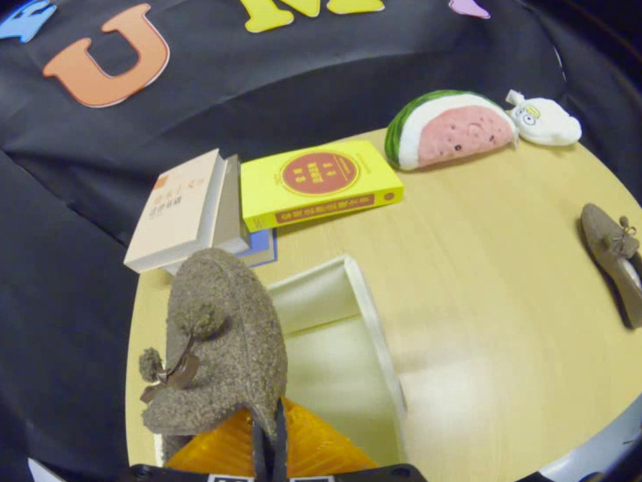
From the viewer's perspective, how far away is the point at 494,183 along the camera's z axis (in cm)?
45.5

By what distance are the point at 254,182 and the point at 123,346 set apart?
2.488 feet

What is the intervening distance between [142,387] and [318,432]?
0.43 metres

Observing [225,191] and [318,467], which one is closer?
[318,467]

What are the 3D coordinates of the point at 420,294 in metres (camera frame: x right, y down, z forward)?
(0.134, 0.077, 0.354)

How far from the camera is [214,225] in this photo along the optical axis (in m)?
0.43

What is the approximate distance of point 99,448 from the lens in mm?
417

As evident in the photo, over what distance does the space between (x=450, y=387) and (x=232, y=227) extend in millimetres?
394

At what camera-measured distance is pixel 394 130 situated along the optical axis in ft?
1.60

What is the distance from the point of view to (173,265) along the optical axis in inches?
16.70

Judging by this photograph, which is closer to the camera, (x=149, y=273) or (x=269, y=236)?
(x=269, y=236)

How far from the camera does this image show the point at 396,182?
45.1cm

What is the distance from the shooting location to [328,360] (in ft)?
1.03

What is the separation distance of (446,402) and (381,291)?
0.620 ft

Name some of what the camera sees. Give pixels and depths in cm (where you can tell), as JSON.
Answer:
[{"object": "bow", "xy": [167, 367]}, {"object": "open box", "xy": [365, 306], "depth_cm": 20.0}, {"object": "plush melon", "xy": [449, 129], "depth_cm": 43.8}, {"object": "table", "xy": [502, 306], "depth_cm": 30.3}]

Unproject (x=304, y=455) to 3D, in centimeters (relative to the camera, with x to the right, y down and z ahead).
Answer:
(-0.3, 8.8, 7.4)

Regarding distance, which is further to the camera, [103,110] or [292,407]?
[103,110]

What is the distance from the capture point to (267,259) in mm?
455
